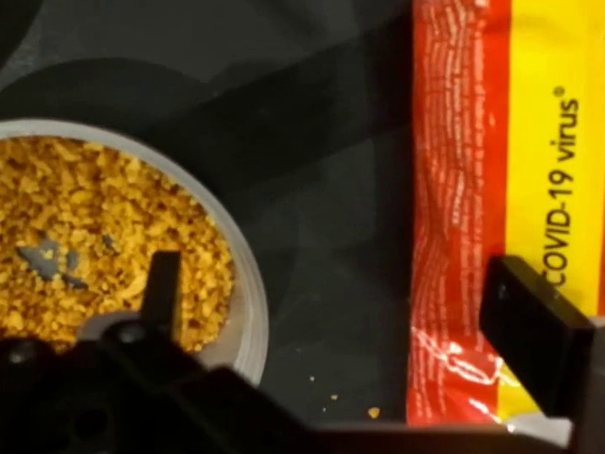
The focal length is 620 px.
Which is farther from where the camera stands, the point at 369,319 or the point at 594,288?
the point at 369,319

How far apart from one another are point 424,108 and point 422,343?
72 millimetres

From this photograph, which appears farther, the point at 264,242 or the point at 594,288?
the point at 264,242

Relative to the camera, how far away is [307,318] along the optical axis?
21.6 cm

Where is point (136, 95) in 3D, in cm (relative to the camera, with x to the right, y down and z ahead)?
(-4.9, -3.9, 17.8)

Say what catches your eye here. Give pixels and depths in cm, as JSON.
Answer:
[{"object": "red wipes pack", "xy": [459, 161], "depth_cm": 16.0}]

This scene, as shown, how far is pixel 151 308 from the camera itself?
4.92 inches

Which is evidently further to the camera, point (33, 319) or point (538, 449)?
point (33, 319)

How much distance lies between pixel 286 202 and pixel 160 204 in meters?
0.040

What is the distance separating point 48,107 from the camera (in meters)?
0.176

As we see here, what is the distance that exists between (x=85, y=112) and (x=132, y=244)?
0.042m

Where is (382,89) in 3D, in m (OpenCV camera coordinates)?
(0.023, -0.041, 0.187)

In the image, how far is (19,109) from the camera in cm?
17.5

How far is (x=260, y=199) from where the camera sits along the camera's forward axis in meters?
0.196

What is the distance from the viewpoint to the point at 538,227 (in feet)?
0.519

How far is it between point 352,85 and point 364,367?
10.0cm

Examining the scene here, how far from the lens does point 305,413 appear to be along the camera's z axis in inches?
9.13

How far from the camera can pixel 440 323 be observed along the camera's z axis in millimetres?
187
